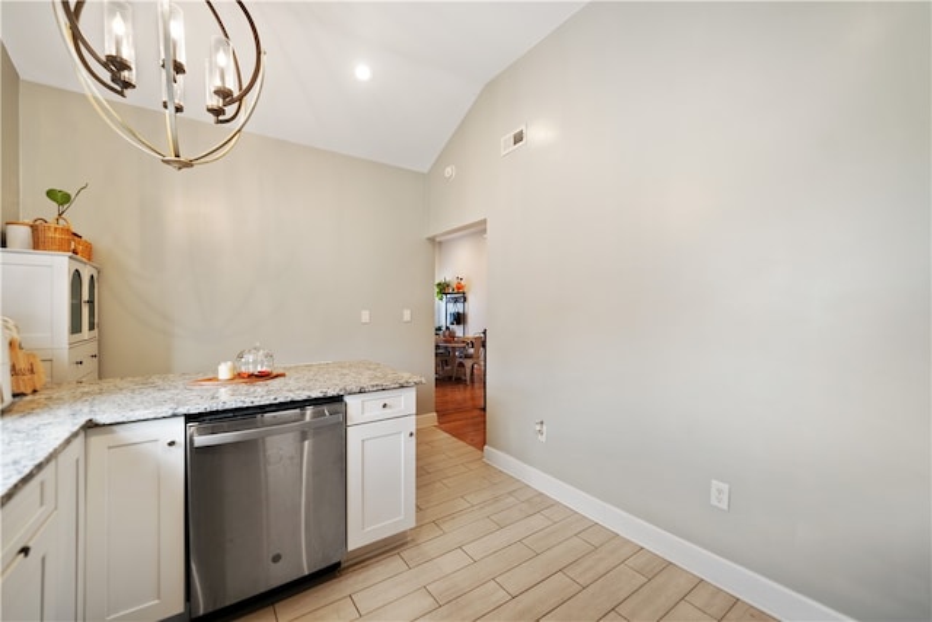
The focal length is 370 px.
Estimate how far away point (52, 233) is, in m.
2.13
